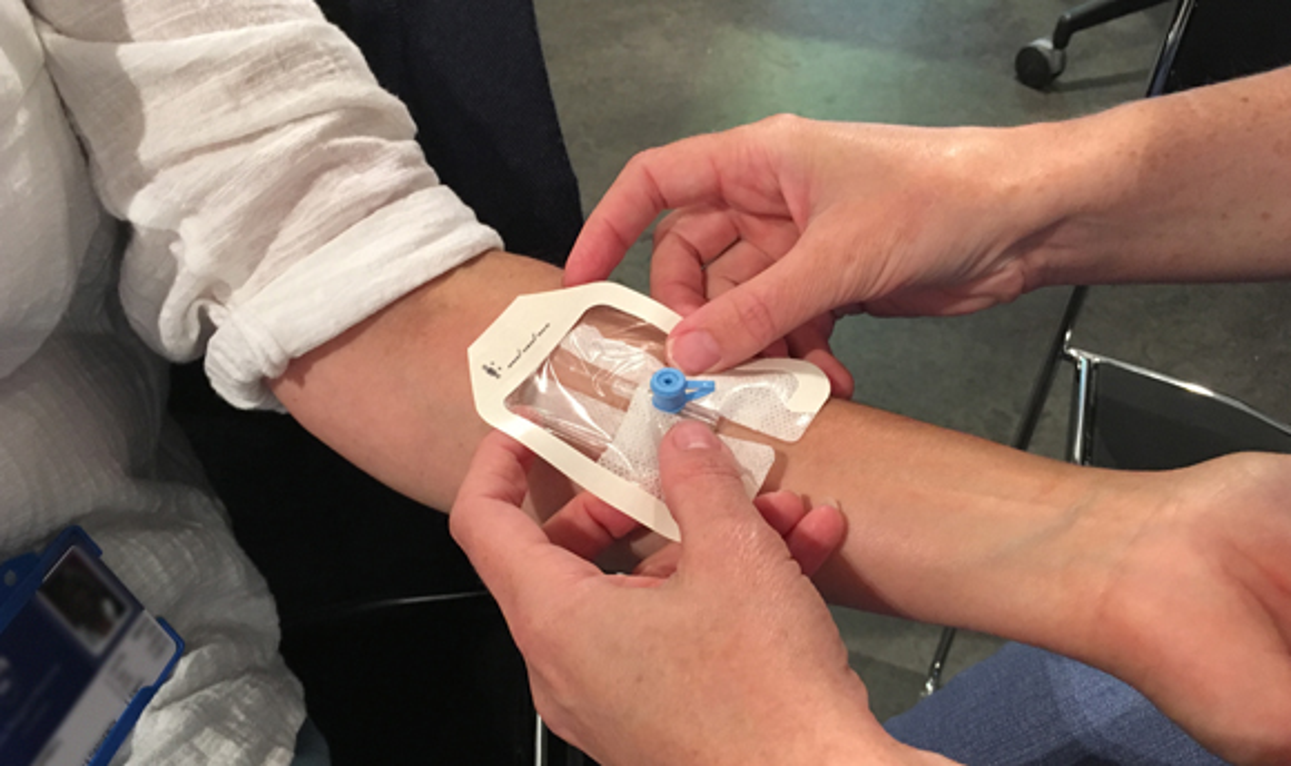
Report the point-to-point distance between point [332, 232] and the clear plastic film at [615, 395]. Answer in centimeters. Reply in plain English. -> Straight-line distance, point [332, 232] to the clear plastic film at [615, 395]: 9.7 cm.
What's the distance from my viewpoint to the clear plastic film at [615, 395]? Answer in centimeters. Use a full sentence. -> The distance between the lens and the clear plastic film at [615, 395] is 33.5 cm.
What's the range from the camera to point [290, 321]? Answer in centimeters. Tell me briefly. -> The z-distance from the camera to point [290, 321] is 31.2 cm.
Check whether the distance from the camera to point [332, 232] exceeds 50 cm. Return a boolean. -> False
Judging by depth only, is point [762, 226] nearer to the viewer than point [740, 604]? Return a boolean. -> False
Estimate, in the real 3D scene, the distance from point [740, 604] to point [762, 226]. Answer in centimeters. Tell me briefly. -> The distance of point [740, 604] from point [762, 226] is about 16.9 cm.
